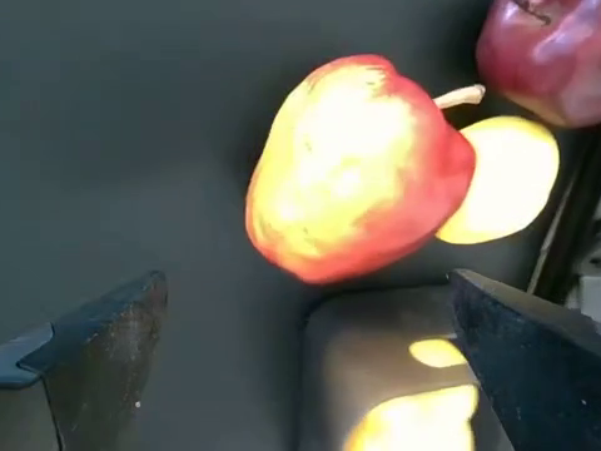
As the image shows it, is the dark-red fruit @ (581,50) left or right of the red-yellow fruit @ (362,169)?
right
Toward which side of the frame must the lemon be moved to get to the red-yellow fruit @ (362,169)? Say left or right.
left
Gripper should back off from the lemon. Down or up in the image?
down
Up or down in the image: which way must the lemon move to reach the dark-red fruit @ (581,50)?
up
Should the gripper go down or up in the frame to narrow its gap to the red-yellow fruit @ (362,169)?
up
